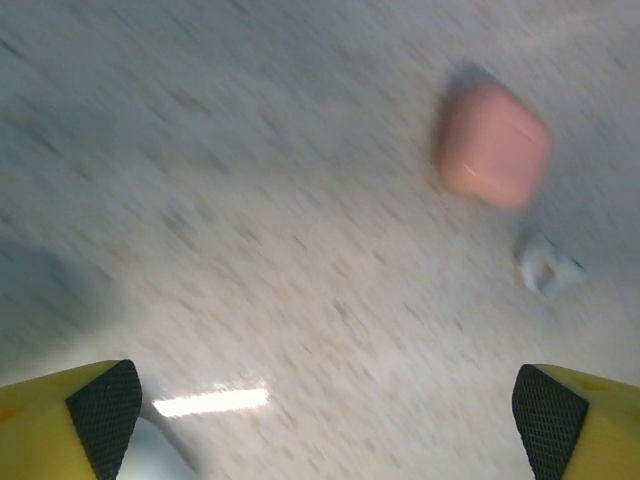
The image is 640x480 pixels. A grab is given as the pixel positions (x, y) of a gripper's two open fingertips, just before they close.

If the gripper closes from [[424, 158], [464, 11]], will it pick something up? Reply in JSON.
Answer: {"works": false, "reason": "slips"}

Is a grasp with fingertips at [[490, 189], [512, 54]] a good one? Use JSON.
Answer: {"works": false, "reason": "finger_hits_object"}

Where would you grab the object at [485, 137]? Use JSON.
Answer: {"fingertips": [[459, 221], [502, 81]]}

